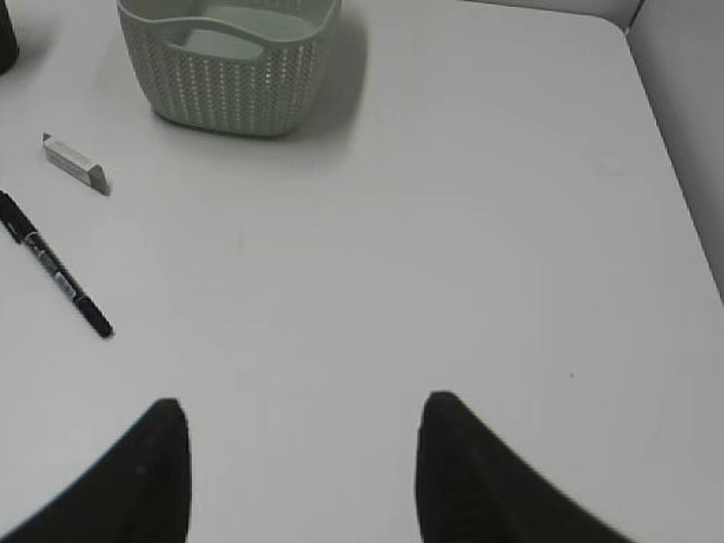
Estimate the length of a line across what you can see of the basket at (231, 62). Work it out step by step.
Physical size: about 13.2 cm
Edges: (134, 69), (324, 69)
Size in pixels = 324 - 134 = 190 px
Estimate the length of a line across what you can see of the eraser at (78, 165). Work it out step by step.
Physical size: about 5.3 cm
Edges: (43, 144), (108, 184)
Size in pixels = sqrt((108 - 43)^2 + (184 - 144)^2) = 76 px
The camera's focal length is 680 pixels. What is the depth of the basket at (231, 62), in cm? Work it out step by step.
Depth = focal length * physical size / size in pixels = 680 * 13.2 / 190 = 47.2 cm
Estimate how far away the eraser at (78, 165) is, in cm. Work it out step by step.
Depth = focal length * physical size / size in pixels = 680 * 5.3 / 76 = 47.4 cm
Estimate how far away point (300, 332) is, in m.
0.406
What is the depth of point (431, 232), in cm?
46.5
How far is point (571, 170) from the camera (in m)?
0.514
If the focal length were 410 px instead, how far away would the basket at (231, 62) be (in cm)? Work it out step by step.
Depth = focal length * physical size / size in pixels = 410 * 13.2 / 190 = 28.5 cm
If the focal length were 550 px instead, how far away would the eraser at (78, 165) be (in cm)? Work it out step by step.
Depth = focal length * physical size / size in pixels = 550 * 5.3 / 76 = 38.4 cm
